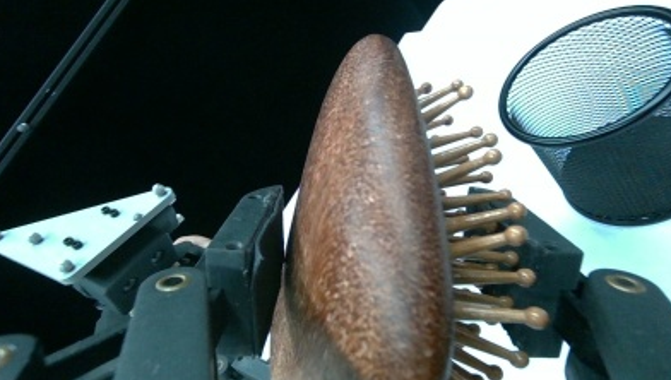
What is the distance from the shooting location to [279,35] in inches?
49.40

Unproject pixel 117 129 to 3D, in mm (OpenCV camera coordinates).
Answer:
(-617, -172, 1059)

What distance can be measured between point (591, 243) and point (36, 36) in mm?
1182

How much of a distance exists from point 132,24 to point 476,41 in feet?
3.12

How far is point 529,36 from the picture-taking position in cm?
37.9

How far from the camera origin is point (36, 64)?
3.013 feet

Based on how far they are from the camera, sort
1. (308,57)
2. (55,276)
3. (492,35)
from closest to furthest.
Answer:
(55,276) < (492,35) < (308,57)

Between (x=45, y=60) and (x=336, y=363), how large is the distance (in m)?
1.18

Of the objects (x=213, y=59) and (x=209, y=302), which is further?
(x=213, y=59)

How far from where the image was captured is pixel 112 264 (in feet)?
0.61

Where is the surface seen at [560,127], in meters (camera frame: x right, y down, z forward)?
(0.150, -0.042, 0.243)

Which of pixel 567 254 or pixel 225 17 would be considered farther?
pixel 225 17

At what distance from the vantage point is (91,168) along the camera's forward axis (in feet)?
3.45

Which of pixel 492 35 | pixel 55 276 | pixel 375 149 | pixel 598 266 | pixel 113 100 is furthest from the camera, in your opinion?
pixel 113 100

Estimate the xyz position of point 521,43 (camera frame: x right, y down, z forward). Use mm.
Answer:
(194, -153, 383)

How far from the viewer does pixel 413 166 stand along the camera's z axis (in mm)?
62

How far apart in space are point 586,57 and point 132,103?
1.12 metres

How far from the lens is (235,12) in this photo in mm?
1150

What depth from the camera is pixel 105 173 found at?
107.6 centimetres

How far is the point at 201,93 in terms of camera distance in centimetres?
116.2

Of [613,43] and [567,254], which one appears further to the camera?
[613,43]

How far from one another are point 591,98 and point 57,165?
3.904 feet

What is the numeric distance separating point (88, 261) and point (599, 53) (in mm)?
295
